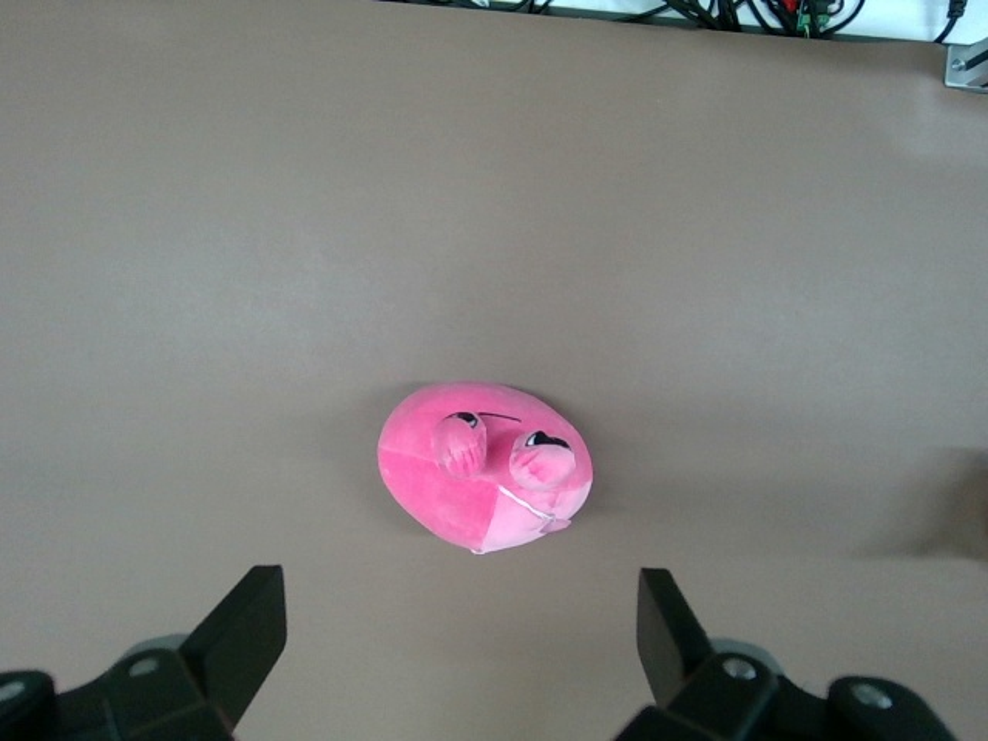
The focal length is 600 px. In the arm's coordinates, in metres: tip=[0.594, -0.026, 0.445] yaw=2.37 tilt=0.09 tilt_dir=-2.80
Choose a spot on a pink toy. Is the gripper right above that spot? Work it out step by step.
Pink toy: at (482, 462)
Going straight down, the gripper lands at: (470, 461)
Error right in the picture ≈ 0.009 m
Error up in the picture ≈ -0.002 m
Picture right, in the arm's axes = (cos(yaw), sin(yaw)) = (cos(2.37), sin(2.37)) = (-0.717, 0.697)
Picture up, in the arm's axes = (-sin(yaw), cos(yaw)) = (-0.697, -0.717)
Move = error right × picture right + error up × picture up = 0.009 × (-0.717, 0.697) + (-0.002) × (-0.697, -0.717) = (-0.005, 0.008) m
Goal = tip + move = (0.594, -0.026) + (-0.005, 0.008) = (0.589, -0.018) m
Length of the move = √((-0.005)² + 0.008²) = 0.009 m
Lined up (within 0.02 m)? 0.009 < 0.02, so yes
